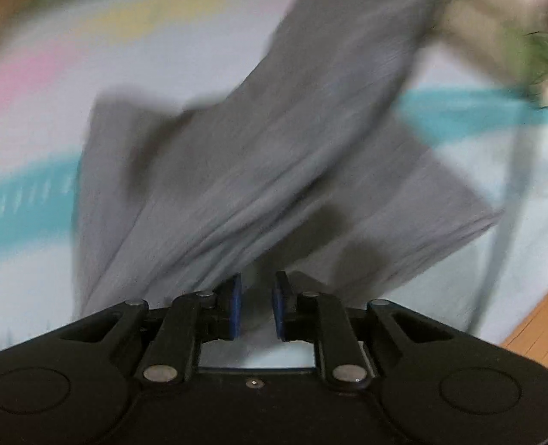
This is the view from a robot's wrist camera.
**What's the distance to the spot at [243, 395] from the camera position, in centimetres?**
5.7 centimetres

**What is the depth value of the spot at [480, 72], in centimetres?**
46.0 centimetres

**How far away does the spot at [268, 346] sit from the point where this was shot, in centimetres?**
15.9 centimetres

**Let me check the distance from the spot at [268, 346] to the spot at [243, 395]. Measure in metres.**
0.107 metres

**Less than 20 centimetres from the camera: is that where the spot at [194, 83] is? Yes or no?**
no

